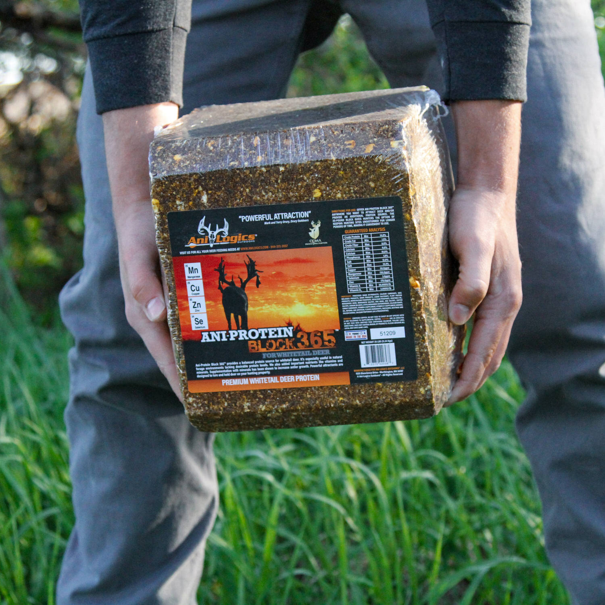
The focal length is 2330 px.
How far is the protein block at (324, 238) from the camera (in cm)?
185.3
